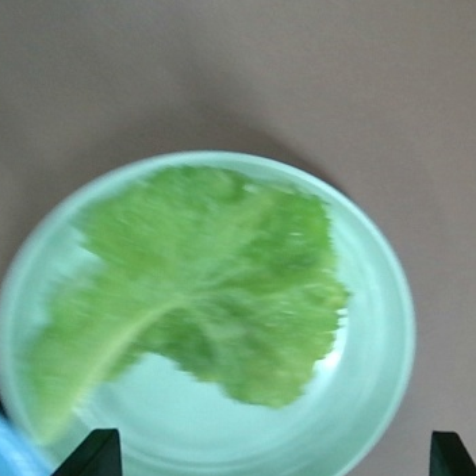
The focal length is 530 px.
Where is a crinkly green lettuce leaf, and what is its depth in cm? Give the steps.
Location: (202, 291)
Opposite edges: (50, 312), (335, 272)
Size in pixels = sqrt((335 - 50)^2 + (312 - 272)^2) = 288 px
Actual size: about 13.7 cm
Distance from the camera = focal length * actual size / size in pixels = 530 * 13.7 / 288 = 25.2 cm
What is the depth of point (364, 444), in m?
0.289
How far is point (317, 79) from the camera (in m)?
0.255
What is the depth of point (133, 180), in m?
0.231
